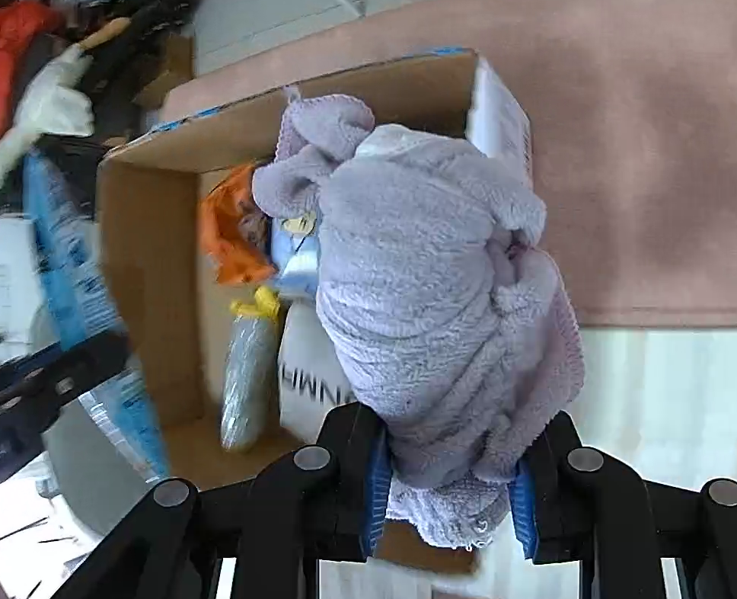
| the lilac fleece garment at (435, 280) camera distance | 9cm |
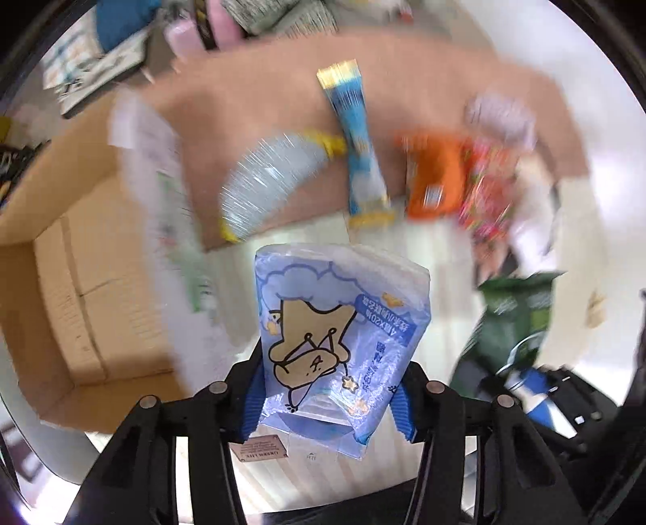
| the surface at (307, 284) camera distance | 9cm |
